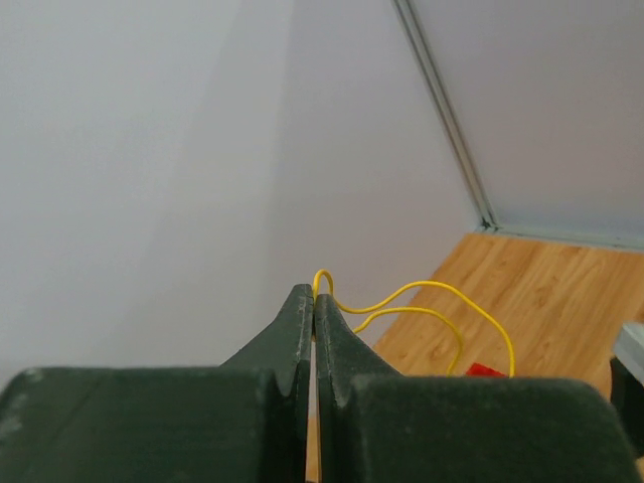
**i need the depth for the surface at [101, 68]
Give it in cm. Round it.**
Close to 61 cm.

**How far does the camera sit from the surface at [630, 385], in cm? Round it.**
The depth is 35 cm.

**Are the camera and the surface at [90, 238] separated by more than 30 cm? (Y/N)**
Y

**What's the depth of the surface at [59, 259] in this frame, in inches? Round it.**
Roughly 24 in from the viewpoint.

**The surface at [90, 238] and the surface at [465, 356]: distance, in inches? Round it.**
I get 27 in.

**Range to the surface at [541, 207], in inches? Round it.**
It's roughly 40 in from the lens.

